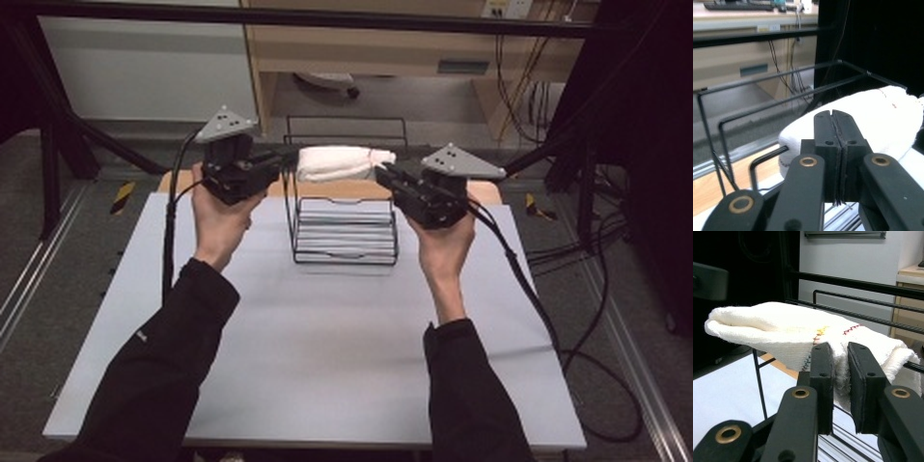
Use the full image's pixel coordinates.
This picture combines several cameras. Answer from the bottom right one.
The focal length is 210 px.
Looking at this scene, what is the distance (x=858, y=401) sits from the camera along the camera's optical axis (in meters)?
0.08

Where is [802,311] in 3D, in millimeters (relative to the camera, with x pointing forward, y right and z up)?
(141, -4, 24)

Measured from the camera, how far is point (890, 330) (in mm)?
1386

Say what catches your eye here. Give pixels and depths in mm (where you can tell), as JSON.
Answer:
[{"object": "black wire rack", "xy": [906, 307]}, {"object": "folded white towel", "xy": [780, 332], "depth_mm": 130}]

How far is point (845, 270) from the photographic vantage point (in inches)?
56.45

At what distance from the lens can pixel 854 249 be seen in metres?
1.34

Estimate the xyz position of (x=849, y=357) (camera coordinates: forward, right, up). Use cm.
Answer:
(9.5, 1.9, -0.5)

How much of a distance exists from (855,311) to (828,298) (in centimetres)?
26.0

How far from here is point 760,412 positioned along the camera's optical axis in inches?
17.58

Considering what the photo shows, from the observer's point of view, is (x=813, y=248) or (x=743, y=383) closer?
(x=743, y=383)

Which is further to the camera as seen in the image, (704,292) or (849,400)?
(704,292)

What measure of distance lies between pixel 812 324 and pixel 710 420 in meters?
0.41

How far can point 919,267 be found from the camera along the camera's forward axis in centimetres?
126.3

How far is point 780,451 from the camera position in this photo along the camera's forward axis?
0.05m

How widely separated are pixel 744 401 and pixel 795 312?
393 mm

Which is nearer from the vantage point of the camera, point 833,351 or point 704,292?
point 833,351

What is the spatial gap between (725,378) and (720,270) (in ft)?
1.46

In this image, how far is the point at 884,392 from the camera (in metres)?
0.07
